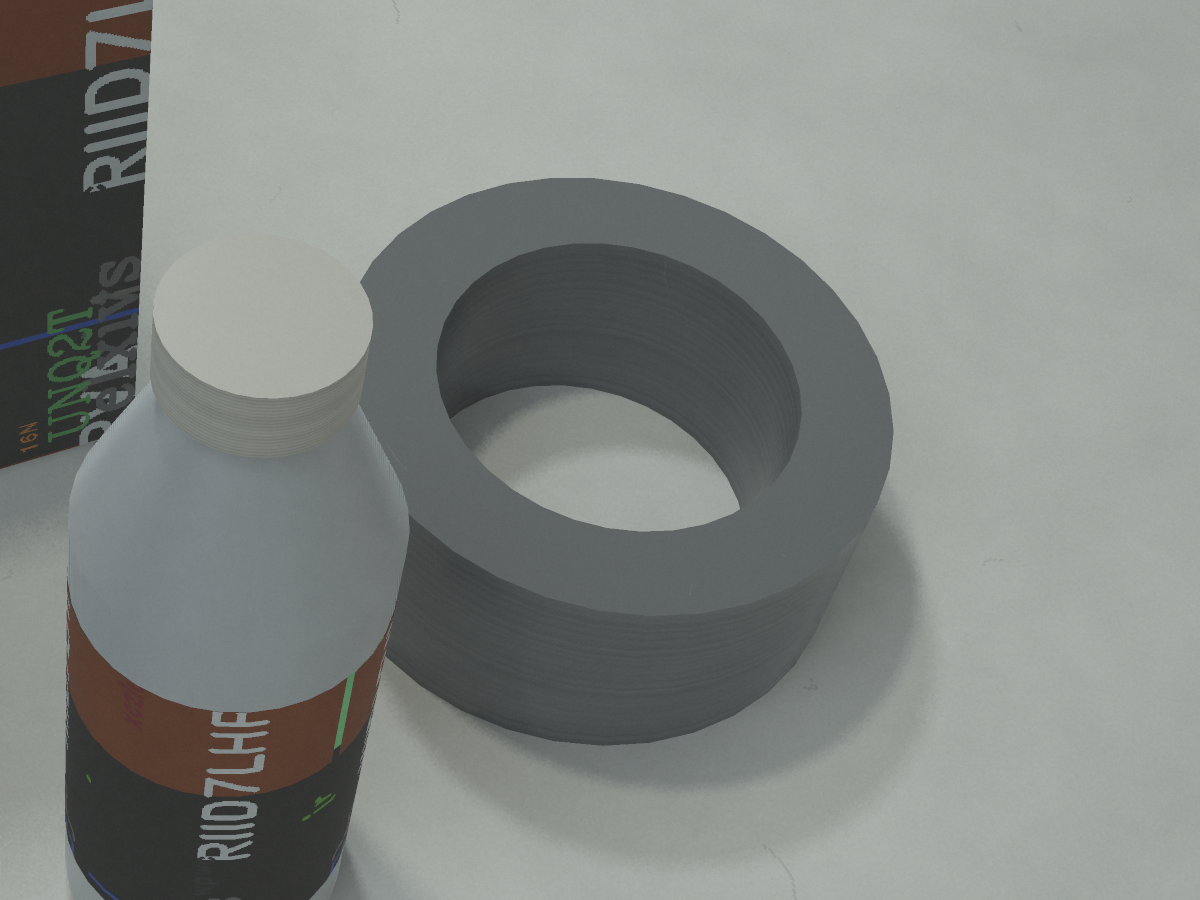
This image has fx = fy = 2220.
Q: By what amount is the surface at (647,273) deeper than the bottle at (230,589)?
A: 16.2 cm
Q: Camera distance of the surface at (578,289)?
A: 48.6 cm
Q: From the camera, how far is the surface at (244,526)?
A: 31.4 cm
